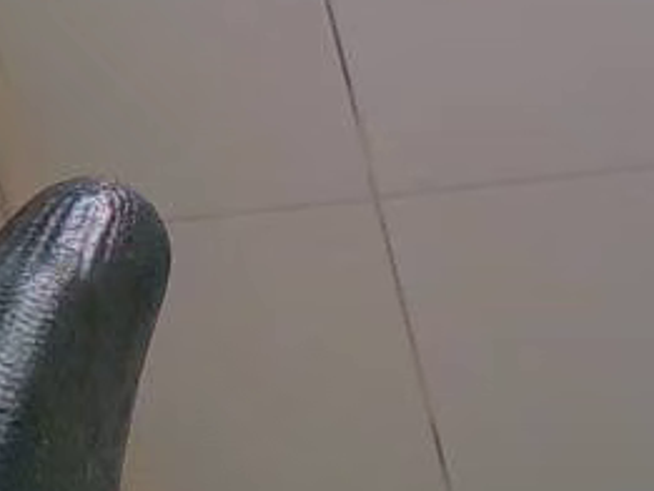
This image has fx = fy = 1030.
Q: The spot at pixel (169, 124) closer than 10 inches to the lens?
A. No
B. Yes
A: A
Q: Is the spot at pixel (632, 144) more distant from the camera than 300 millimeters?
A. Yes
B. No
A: A
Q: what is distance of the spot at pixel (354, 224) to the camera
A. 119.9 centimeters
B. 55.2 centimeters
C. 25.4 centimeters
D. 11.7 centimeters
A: B
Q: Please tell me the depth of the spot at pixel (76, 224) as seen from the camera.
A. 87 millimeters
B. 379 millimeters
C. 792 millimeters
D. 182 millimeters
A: A
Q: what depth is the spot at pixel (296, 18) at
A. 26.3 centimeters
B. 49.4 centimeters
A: B
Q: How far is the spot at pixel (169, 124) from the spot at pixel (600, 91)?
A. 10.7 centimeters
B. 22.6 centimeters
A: B
